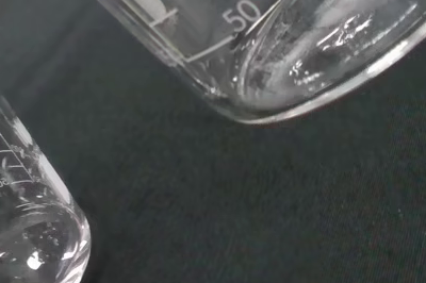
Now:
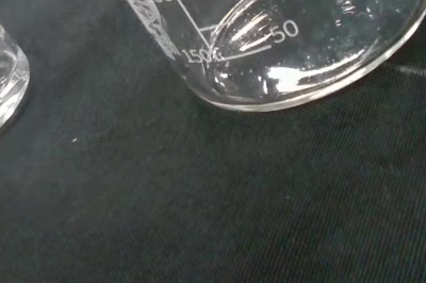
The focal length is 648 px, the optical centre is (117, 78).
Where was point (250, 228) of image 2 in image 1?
out of view
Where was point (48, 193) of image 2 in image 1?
out of view
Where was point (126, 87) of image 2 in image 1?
out of view
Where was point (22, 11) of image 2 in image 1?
[65, 142]
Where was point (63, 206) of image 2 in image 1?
out of view
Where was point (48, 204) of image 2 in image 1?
out of view
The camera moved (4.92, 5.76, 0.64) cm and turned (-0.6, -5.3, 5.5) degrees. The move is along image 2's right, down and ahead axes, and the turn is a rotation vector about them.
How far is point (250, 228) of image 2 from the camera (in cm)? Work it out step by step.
Same point in image 1: out of view, so can't triangulate
Estimated depth: about 12.3 cm
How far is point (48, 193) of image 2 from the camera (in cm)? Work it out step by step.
Same point in image 1: out of view, so can't triangulate
Estimated depth: about 17.1 cm
